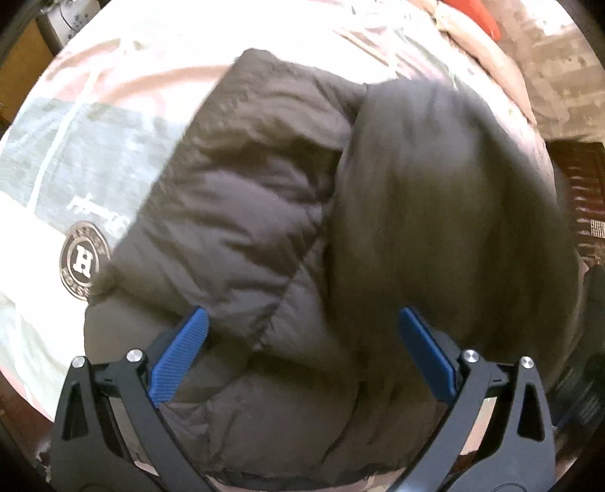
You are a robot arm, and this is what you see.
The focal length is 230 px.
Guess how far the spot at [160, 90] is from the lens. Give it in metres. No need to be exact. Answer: 0.18 m
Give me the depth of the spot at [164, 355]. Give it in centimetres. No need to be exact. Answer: 7 cm
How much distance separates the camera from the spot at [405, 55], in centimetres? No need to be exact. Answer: 32 cm
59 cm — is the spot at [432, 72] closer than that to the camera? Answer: yes
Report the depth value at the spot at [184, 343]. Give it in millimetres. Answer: 82 mm
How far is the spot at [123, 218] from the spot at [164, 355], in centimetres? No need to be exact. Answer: 18 cm
